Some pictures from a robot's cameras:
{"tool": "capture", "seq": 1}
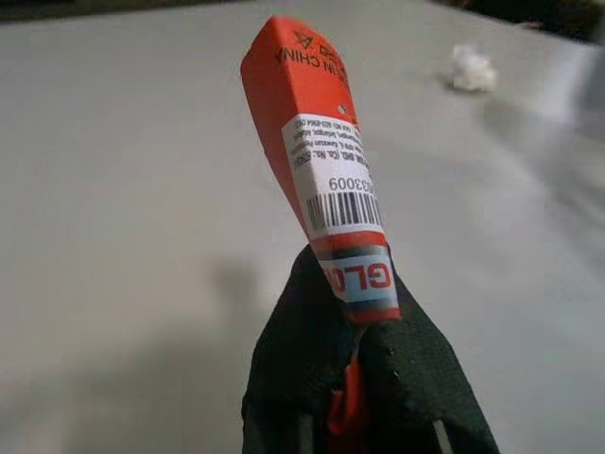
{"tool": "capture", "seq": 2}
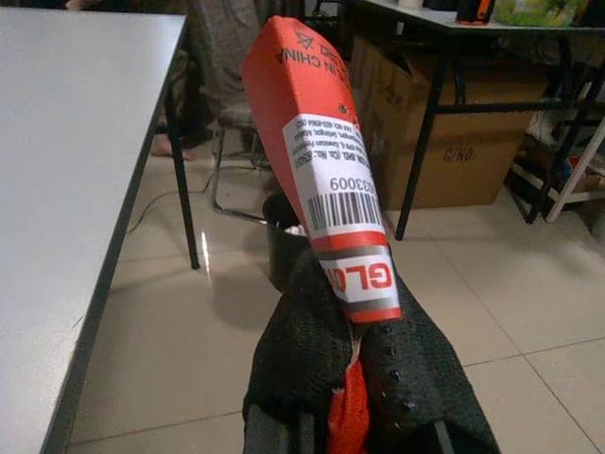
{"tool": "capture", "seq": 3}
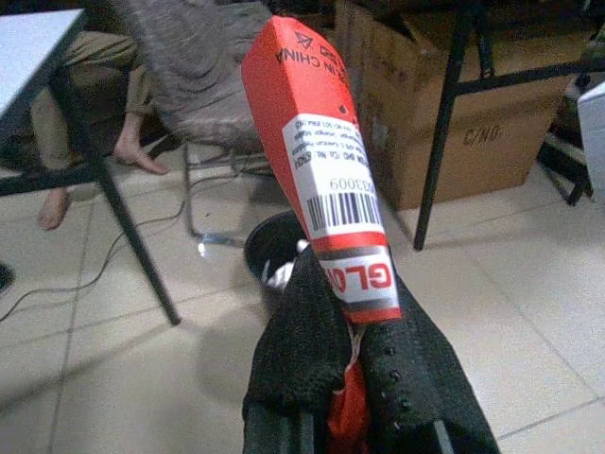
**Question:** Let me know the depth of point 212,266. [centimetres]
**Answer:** 110.8 centimetres

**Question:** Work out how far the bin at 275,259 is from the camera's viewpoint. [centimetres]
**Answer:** 92.3 centimetres

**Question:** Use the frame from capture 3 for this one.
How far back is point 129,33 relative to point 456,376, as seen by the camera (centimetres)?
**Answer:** 75.3 centimetres

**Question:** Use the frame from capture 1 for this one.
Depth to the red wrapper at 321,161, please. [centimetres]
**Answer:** 5.9 centimetres

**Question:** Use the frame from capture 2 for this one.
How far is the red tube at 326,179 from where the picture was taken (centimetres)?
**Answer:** 6.5 centimetres

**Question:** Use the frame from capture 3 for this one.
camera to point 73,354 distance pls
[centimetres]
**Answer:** 93.1 centimetres

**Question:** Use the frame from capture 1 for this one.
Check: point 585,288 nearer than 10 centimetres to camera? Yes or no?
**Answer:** no

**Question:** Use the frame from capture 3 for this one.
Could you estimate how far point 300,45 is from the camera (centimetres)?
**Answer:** 7.1 centimetres

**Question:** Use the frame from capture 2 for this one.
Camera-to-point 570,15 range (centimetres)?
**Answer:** 102.4 centimetres

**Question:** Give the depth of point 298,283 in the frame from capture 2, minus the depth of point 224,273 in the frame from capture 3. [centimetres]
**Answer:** -101.8 centimetres

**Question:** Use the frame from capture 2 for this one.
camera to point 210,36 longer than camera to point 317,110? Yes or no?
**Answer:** yes

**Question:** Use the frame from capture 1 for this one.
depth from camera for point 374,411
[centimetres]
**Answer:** 6.0 centimetres

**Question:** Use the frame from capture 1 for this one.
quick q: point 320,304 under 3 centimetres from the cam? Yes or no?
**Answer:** no

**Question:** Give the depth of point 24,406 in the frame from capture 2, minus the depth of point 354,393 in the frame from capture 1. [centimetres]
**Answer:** 12.3 centimetres

